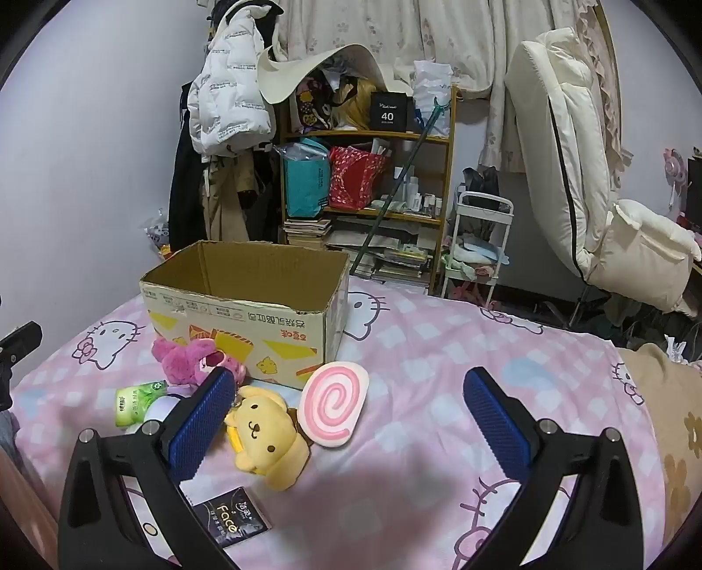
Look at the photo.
Q1. Asked to hand over the left-hand one of the two as seen in the picture, which would you give, the white trolley or the green tissue pack?
A1. The green tissue pack.

Q2. If this photo were printed on thin paper and held up to a light, would the yellow plush dog look to the right or left of the green tissue pack when seen from the front?
A2. Right.

Q3. Which is horizontally closer to the right edge of the image, the pink plush bear or the white trolley?
A3. The white trolley.

Q4. Would an on-camera flash light the white trolley more strongly than the green tissue pack?
A4. No.

Q5. The pink plush bear would fall on which page of a book spread, left or right, if the image is printed as-is?
A5. Left.

Q6. Which has less clearance from the photo's bottom edge, the white trolley or the green tissue pack?
A6. The green tissue pack.

